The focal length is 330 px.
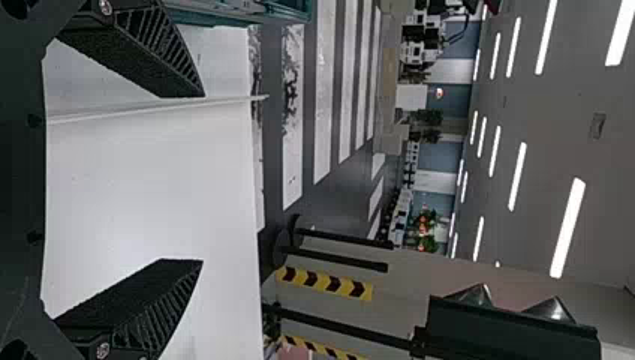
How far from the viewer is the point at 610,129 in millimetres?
3050

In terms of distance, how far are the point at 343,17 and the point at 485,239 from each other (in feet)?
20.144

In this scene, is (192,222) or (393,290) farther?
(393,290)

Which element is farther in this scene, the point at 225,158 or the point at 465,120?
the point at 465,120

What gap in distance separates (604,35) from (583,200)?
1755 mm

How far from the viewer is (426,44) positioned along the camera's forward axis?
28.435 ft

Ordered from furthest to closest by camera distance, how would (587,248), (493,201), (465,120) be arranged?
(465,120) > (493,201) > (587,248)

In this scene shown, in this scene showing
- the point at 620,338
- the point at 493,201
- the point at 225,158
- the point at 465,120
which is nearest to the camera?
the point at 225,158

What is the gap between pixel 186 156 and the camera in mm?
457

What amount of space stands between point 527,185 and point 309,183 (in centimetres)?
398.3

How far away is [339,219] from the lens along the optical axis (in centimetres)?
456.0

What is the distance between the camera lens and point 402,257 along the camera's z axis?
9.672ft

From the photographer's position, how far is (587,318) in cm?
218.3

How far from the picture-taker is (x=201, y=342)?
0.541 m

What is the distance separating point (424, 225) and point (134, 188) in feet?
35.285

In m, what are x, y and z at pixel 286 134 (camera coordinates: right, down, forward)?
(-0.244, -0.350, 2.576)

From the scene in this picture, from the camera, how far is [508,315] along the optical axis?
1.520m

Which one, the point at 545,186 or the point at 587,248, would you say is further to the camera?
the point at 545,186

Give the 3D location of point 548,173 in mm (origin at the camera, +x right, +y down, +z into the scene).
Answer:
(3137, -72, 4369)

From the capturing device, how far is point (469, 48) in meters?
12.569

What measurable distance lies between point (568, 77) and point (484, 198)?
15.420 feet

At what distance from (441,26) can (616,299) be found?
8.170 m

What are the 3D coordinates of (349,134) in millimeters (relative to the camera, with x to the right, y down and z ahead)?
(449, -621, 4561)
